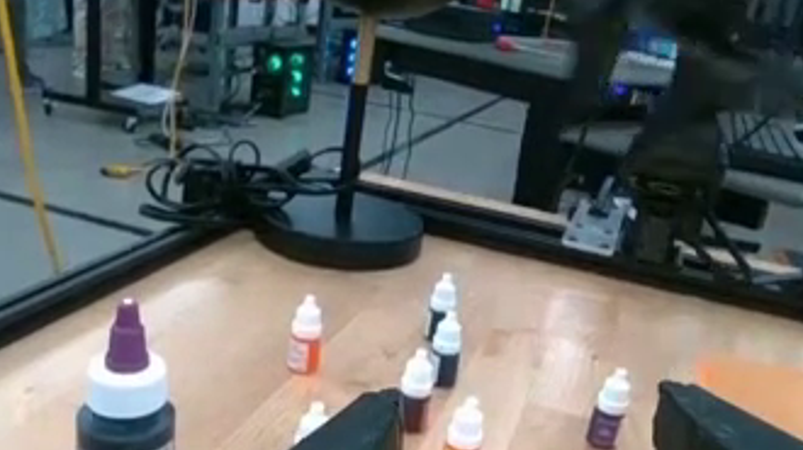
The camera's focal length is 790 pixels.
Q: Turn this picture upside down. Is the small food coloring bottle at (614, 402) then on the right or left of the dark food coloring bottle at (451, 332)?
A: Left.
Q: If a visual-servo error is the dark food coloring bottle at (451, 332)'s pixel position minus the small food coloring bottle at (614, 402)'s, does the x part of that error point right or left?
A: Left.
